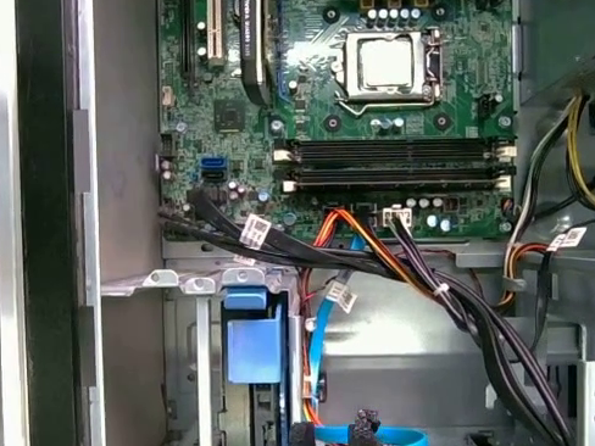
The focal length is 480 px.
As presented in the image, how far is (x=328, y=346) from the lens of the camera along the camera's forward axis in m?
0.350

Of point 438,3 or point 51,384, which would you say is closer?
point 51,384

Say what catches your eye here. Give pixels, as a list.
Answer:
- thin blue cable (411, 445)

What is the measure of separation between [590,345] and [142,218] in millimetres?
264

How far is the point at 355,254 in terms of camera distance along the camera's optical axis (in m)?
0.289

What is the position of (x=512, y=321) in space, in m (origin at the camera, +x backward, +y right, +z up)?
(-0.297, 0.136, -0.062)

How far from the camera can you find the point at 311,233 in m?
0.336

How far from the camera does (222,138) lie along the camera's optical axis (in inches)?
13.41

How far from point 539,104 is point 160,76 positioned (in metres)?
0.267

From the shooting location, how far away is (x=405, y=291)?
0.352m

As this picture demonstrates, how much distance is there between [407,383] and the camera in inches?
13.73

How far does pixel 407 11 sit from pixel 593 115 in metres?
0.151

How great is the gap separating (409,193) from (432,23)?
0.119 metres

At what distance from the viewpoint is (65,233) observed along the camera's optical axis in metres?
0.182

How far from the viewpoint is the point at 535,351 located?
0.267m

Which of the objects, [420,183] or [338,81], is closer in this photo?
[420,183]

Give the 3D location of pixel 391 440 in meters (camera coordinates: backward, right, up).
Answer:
(-0.210, 0.043, -0.098)

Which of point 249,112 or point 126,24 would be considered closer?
point 126,24
